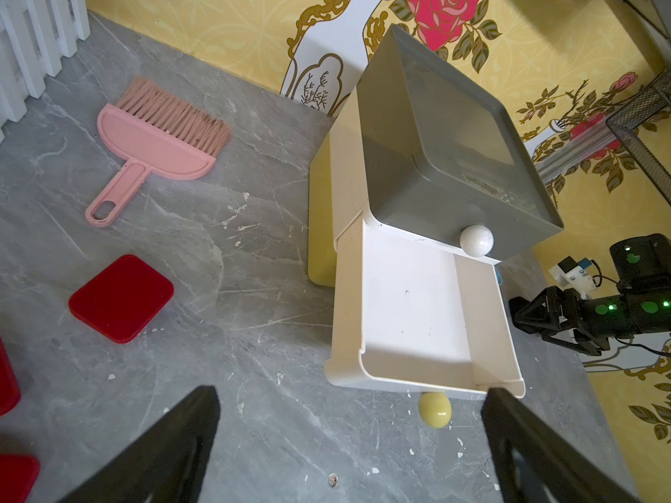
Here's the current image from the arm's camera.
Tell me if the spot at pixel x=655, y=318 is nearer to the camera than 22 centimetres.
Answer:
no
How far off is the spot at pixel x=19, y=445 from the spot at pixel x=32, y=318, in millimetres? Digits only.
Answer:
84
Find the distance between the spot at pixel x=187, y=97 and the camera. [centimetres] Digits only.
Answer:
39.7
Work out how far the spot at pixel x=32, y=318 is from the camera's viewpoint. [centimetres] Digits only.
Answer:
23.4
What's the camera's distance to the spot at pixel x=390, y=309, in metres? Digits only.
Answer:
0.308
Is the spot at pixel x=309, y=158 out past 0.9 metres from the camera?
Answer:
no
